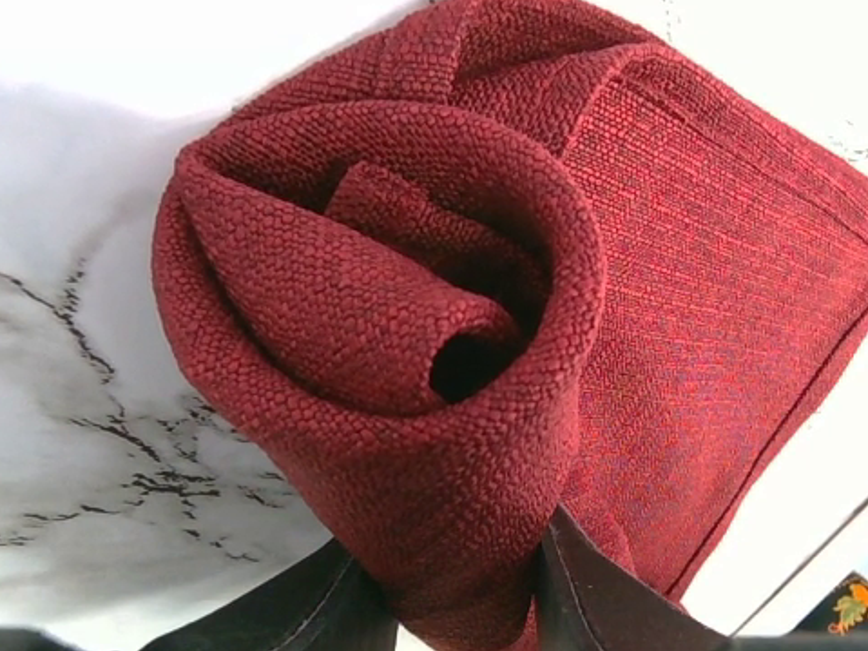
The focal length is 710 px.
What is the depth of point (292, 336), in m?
0.083
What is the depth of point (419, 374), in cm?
8.2
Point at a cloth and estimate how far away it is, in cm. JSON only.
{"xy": [501, 267], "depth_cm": 9.9}
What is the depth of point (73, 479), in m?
0.105
